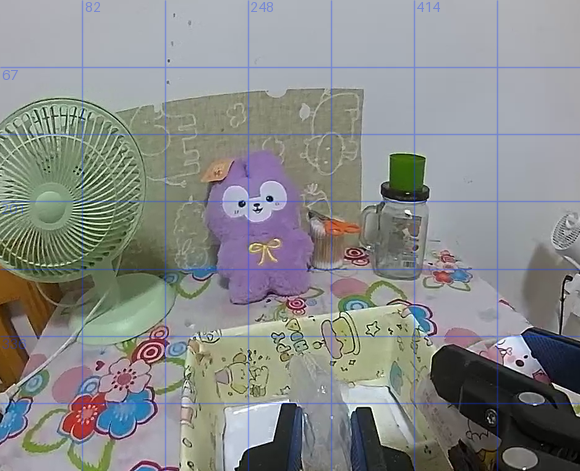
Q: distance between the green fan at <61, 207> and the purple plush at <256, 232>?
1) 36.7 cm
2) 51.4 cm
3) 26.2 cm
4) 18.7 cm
3
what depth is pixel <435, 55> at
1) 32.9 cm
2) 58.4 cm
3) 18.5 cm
2
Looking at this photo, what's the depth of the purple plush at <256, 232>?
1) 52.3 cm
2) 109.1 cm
1
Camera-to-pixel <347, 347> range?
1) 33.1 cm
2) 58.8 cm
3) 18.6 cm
1
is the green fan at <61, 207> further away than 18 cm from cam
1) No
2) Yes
2
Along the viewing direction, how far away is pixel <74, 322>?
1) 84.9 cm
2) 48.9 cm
2
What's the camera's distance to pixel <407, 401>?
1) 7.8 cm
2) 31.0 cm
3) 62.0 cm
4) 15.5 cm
2
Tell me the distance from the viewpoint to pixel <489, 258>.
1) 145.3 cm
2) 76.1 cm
2
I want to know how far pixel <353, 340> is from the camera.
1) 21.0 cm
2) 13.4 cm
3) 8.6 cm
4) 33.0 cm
4
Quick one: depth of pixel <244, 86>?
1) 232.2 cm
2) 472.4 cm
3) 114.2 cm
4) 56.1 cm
4
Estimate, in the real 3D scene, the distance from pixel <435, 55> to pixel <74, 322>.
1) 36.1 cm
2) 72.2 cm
2
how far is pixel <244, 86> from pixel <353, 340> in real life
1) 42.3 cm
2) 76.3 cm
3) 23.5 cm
1
